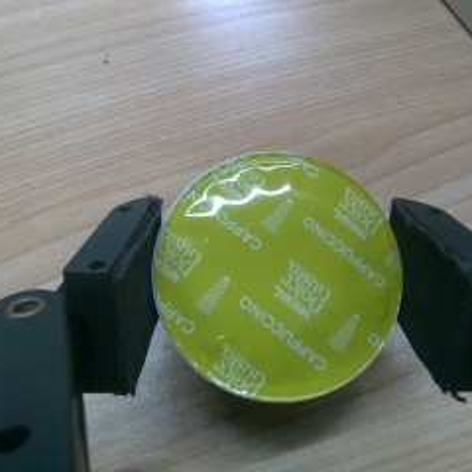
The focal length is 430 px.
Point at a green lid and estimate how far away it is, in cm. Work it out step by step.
Pixel: (278, 264)
Endpoints: (154, 277), (400, 277)
Size in the image = 400 − 154 = 246 px
Actual size ≈ 4.8 cm
Depth = focal length × actual size ÷ size in the image = 430 × 4.8 ÷ 246 = 8.4 cm
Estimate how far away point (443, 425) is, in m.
0.11
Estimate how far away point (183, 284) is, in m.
0.08
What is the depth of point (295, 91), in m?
0.16
